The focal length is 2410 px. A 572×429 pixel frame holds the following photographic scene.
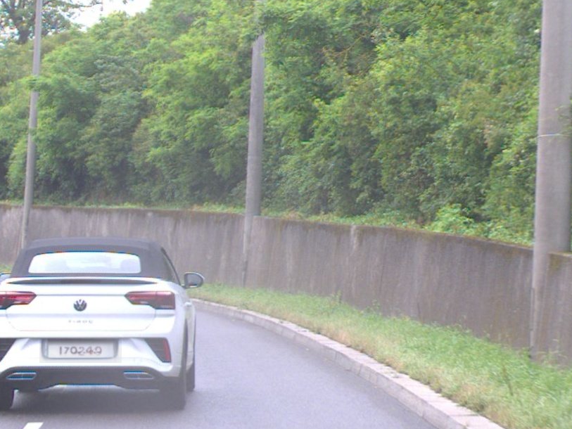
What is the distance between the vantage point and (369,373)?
26.5 metres

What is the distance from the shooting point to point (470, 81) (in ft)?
138

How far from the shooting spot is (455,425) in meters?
19.4

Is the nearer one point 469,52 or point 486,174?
point 486,174

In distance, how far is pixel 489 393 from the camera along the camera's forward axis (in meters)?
19.8

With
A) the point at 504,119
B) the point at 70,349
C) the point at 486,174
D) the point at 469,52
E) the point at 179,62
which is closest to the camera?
the point at 70,349

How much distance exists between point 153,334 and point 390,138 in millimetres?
27709

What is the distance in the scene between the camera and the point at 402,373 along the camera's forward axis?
978 inches

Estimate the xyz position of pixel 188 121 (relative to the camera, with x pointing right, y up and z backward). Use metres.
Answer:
(-2.99, 2.85, -74.14)

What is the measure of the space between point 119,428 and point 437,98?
2273 cm

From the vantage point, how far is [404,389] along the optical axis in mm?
23879

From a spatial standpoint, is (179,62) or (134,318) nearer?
(134,318)

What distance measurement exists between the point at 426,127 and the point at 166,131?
121 feet

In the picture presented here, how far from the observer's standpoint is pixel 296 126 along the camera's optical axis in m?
63.4

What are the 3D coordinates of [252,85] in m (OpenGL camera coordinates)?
(-0.93, 3.52, -66.54)

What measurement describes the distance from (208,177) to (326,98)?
2067 cm

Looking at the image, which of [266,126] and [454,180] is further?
[266,126]

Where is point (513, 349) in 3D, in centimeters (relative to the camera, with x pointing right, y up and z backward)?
(240, -142, -2546)

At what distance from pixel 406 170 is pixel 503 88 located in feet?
26.4

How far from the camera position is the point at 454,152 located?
40564mm

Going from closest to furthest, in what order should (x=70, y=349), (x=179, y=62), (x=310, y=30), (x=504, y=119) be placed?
(x=70, y=349), (x=504, y=119), (x=310, y=30), (x=179, y=62)

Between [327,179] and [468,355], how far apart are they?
1272 inches

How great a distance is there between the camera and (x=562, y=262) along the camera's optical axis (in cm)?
2425
